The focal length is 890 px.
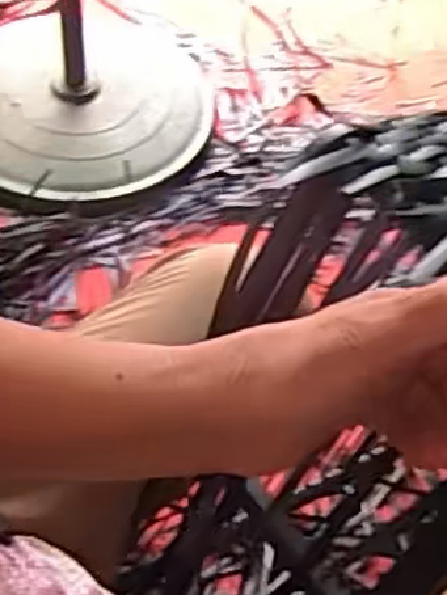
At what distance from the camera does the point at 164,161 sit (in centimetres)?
137.4

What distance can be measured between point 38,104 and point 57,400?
1140mm

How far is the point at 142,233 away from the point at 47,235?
0.138 meters

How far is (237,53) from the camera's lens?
158.2 cm

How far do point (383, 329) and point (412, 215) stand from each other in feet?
0.409

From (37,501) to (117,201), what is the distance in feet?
2.637

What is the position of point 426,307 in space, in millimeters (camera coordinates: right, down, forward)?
(72, 3, 317)

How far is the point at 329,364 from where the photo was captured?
0.327m

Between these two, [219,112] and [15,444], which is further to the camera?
[219,112]

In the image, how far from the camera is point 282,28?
1706 mm

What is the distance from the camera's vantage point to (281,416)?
34.2cm

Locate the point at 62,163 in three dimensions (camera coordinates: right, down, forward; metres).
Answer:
(-0.247, -0.207, 1.353)

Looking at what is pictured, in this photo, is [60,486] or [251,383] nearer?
[251,383]

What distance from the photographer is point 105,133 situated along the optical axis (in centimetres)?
138.1

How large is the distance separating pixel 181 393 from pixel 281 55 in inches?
54.33

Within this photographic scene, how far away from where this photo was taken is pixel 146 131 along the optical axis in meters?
1.396

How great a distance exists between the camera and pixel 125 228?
131.2 cm

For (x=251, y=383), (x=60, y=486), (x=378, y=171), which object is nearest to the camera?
(x=251, y=383)

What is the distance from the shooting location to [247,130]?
150.5 cm

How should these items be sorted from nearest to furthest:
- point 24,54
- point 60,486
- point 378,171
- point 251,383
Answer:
point 251,383 → point 378,171 → point 60,486 → point 24,54

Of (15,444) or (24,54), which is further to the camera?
(24,54)

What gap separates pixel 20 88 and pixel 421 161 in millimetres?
1104

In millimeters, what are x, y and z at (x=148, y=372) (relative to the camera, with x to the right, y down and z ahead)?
(-29, 29, 348)
